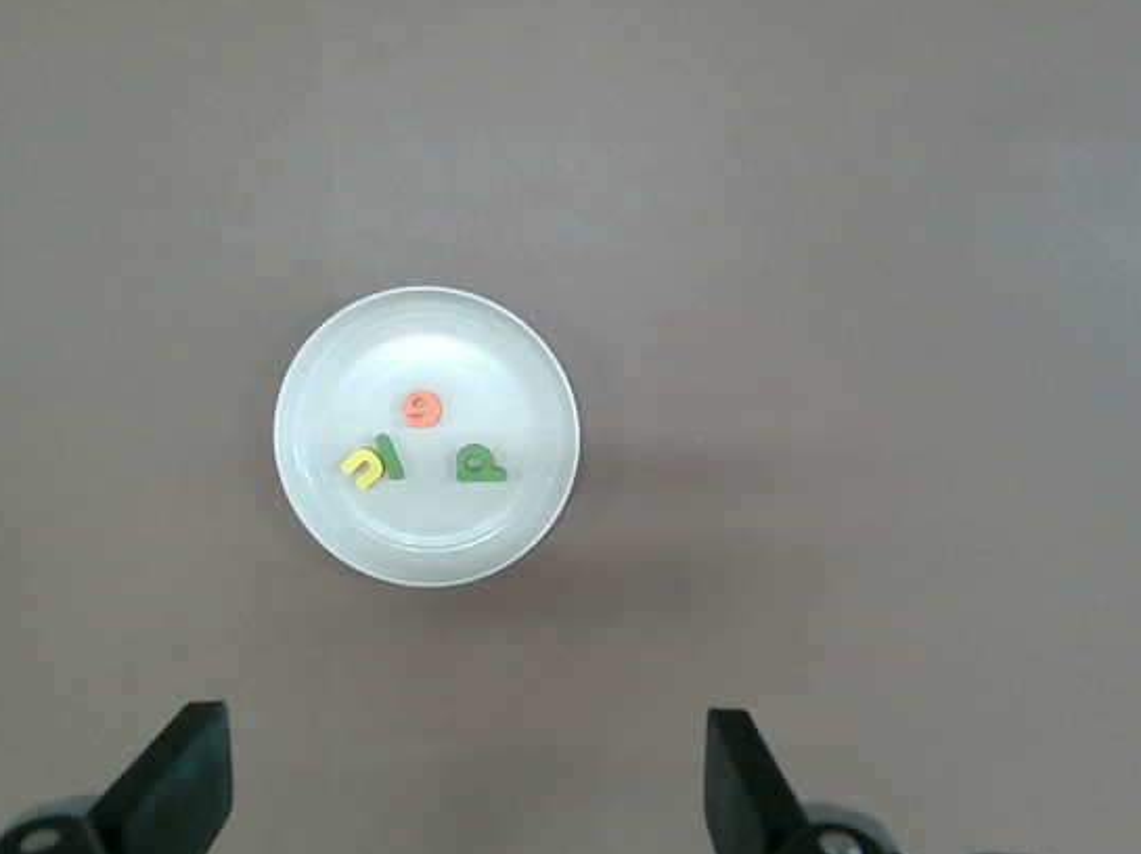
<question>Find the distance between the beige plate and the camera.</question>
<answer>about 555 millimeters</answer>
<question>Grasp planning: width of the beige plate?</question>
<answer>about 200 millimeters</answer>
